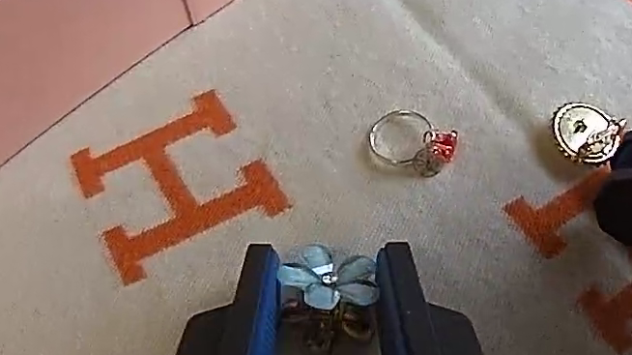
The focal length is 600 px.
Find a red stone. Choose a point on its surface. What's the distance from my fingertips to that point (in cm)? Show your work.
Where the fingertips would meet: pixel (316, 270), depth: about 13.1 cm
Red stone: pixel (411, 141), depth: about 14.9 cm
Forward = object depth - fingertip depth = 14.9 - 13.1 = 1.8 cm
Right of the fingertips: about 2.4 cm
Down from the fingertips: about -2.8 cm
Total distance = sqrt(forward^2 + right^2 + down^2) = sqrt(1.8^2 + 2.4^2 + (-2.8)^2) = 4.1 cm
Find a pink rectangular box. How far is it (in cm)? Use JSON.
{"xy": [13, 79], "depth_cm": 14.4}
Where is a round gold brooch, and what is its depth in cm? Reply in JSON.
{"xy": [583, 133], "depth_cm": 14.3}
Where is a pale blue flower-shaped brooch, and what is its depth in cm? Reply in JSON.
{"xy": [329, 277], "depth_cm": 12.0}
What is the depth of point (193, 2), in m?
0.17
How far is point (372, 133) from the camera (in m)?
0.15
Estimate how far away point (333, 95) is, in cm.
16.1
